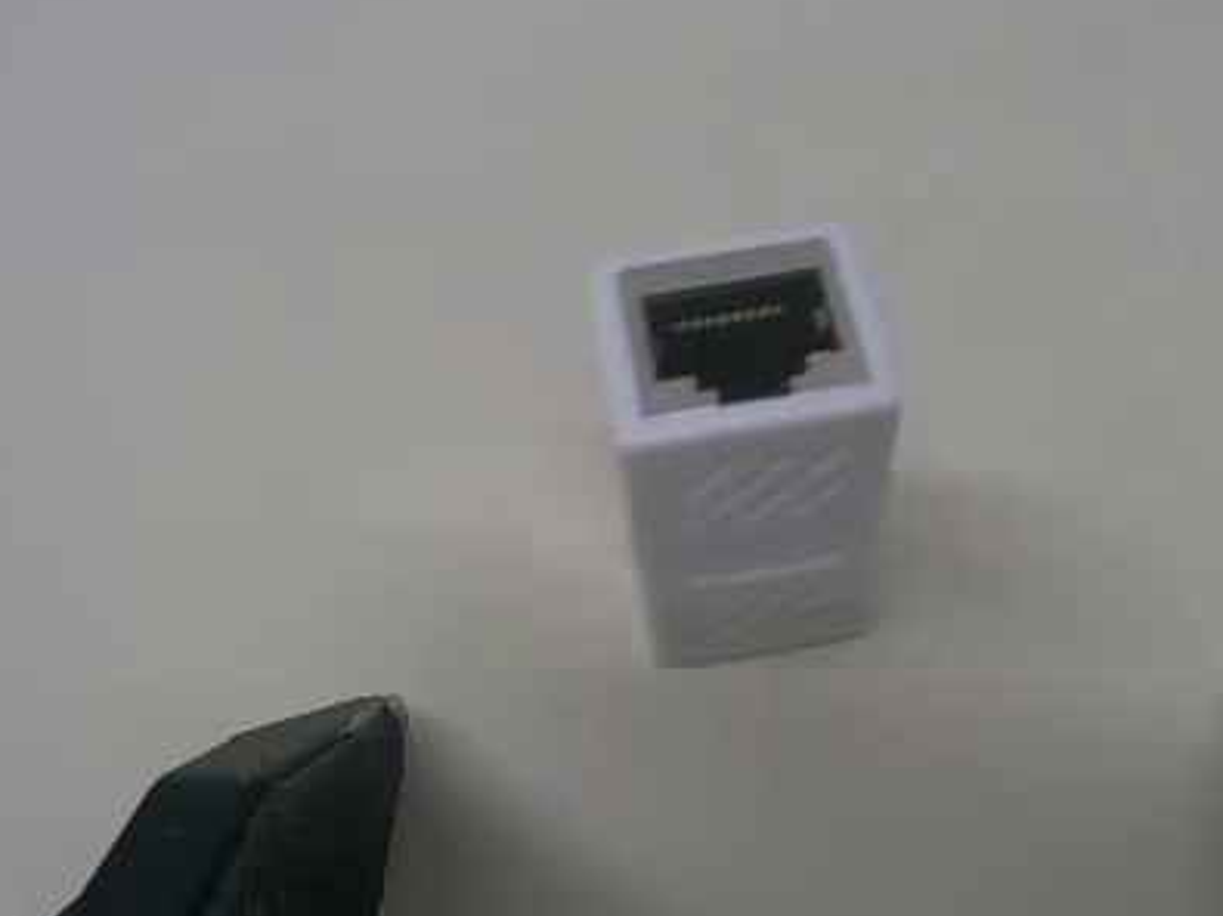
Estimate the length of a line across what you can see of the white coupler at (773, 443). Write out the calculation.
Real span ≈ 1.9 cm
Edges: (622, 469), (896, 423)
Span in pixels = sqrt((896 - 622)^2 + (469 - 423)^2) = 278 px
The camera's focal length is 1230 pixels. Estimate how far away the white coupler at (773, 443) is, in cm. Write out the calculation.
Distance = focal length * real span / span in pixels = 1230 * 1.9 / 278 = 8.4 cm
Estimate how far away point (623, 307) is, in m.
0.088
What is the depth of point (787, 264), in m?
0.088
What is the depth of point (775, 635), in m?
0.104
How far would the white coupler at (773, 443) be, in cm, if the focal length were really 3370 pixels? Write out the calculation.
Distance = focal length * real span / span in pixels = 3370 * 1.9 / 278 = 23.0 cm
